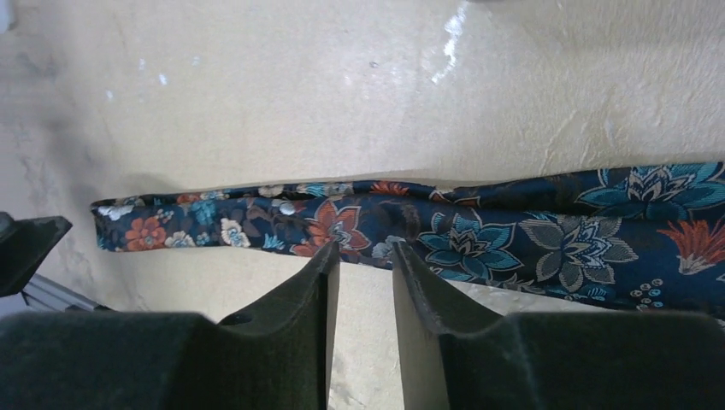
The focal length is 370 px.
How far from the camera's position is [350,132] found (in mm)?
171

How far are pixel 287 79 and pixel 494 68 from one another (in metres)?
0.098

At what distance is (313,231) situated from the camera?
183mm

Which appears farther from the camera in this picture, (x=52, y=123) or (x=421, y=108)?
(x=52, y=123)

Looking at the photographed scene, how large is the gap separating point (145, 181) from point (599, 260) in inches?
11.68

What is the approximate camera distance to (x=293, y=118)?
185 mm

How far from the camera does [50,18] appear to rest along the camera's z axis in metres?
0.273

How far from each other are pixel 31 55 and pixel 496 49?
0.383 metres

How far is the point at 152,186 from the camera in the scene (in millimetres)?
278

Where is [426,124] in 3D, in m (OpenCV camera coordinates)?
(0.023, -0.035, 0.151)

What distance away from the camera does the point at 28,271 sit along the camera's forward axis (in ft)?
0.977

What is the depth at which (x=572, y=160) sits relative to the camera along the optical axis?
12.8cm

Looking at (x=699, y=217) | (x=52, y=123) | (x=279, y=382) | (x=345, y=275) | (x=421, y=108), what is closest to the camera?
(x=279, y=382)

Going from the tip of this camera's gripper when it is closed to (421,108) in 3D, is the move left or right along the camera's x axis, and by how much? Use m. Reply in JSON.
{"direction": "right", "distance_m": 0.022}

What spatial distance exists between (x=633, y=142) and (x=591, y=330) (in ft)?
0.363

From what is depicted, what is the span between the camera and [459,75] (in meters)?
0.138

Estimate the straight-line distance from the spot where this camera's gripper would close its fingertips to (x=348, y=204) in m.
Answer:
0.026

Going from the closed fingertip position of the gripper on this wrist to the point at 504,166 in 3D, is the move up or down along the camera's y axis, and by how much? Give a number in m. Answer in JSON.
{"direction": "up", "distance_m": 0.032}

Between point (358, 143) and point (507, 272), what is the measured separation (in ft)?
0.278

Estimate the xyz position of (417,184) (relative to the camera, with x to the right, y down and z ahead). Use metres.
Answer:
(0.020, -0.011, 0.157)

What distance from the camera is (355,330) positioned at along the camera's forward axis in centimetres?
21.5

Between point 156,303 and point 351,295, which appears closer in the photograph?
point 351,295

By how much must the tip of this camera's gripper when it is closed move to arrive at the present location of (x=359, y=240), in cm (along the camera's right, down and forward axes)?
(-0.3, -0.2, 1.8)

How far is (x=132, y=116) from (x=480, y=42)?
0.245 metres

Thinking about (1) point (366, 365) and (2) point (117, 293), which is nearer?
(1) point (366, 365)

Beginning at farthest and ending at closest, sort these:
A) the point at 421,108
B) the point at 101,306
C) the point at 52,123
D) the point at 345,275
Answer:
the point at 101,306
the point at 52,123
the point at 345,275
the point at 421,108

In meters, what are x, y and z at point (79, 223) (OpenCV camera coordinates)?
(-0.299, 0.012, 0.379)
